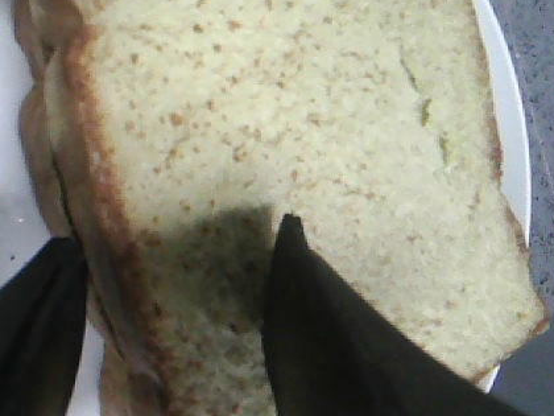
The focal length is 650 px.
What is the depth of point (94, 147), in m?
0.114
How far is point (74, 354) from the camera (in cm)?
11.7
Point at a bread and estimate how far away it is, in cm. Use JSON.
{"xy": [256, 41], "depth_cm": 13.0}
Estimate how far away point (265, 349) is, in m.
0.126
